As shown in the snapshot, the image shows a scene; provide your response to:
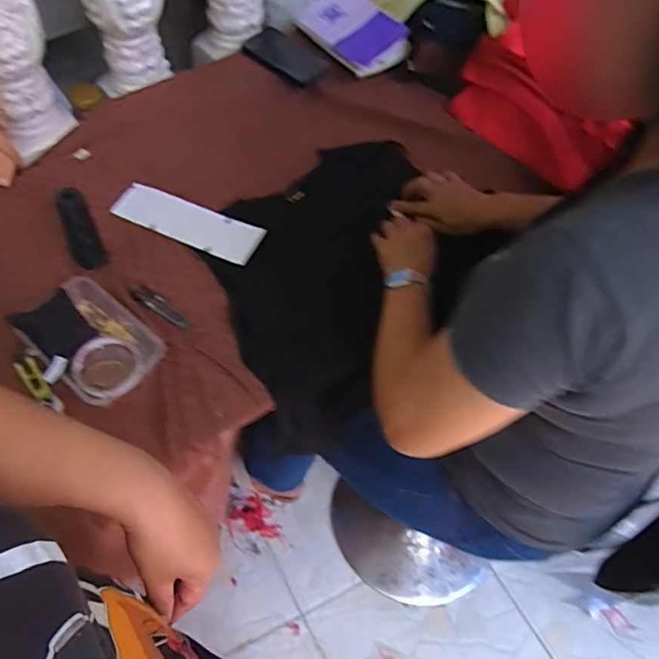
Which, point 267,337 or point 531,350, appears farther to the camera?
point 267,337

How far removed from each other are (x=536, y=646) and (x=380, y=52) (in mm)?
1182

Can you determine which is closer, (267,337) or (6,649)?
(6,649)

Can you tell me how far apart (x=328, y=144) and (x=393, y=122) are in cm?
10.8

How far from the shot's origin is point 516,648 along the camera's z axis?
1.084 meters

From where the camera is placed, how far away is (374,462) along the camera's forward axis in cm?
72.3

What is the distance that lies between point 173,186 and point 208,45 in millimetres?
300

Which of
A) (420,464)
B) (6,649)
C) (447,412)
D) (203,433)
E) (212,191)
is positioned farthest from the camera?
(212,191)

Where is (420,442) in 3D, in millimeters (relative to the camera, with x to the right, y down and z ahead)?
(93, 123, 566)

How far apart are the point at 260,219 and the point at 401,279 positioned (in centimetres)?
24.7

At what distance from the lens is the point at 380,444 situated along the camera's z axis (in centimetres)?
71.3

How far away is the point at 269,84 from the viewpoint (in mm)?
958

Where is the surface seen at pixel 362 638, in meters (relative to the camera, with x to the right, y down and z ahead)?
(0.069, 0.660, 1.068)

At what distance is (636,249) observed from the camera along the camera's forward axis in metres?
0.403

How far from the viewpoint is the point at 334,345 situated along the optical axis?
81.1cm

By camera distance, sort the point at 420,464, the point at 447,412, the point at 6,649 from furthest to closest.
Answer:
the point at 420,464
the point at 447,412
the point at 6,649

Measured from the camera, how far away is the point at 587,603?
3.820 ft

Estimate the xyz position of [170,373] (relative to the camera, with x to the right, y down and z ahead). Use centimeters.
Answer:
(-20.1, 5.7, 64.6)

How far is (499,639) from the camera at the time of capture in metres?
1.088

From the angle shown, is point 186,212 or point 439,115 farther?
point 439,115

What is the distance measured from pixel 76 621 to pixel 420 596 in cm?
108.4

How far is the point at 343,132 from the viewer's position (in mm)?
937

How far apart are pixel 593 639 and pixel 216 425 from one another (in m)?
1.018
